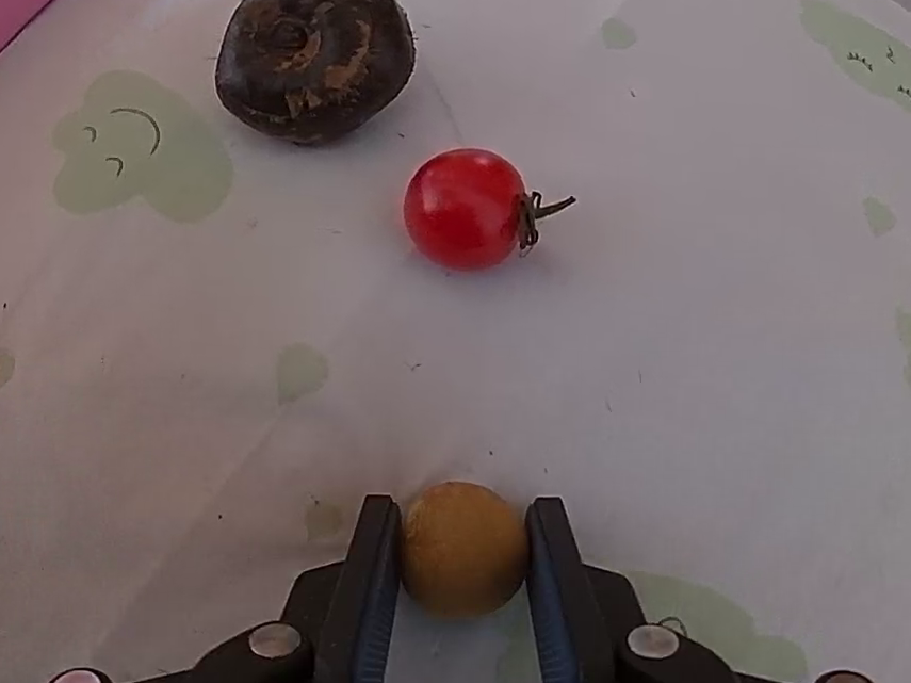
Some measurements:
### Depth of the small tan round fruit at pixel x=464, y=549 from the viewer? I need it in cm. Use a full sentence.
The camera sees the small tan round fruit at pixel x=464, y=549 at a depth of 10.5cm.

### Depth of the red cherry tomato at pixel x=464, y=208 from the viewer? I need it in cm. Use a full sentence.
The camera sees the red cherry tomato at pixel x=464, y=208 at a depth of 12.7cm.

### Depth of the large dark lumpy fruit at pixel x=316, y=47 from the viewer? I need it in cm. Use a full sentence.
The camera sees the large dark lumpy fruit at pixel x=316, y=47 at a depth of 13.7cm.

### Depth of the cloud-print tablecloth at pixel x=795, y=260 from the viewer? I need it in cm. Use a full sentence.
The camera sees the cloud-print tablecloth at pixel x=795, y=260 at a depth of 14.8cm.

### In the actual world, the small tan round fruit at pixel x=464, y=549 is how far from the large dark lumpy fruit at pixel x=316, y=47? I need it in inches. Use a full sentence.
The vector from the small tan round fruit at pixel x=464, y=549 to the large dark lumpy fruit at pixel x=316, y=47 has a length of 4.4in.

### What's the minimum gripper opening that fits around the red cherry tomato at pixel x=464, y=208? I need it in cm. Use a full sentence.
The span of the red cherry tomato at pixel x=464, y=208 from edge to edge is 2.9cm.

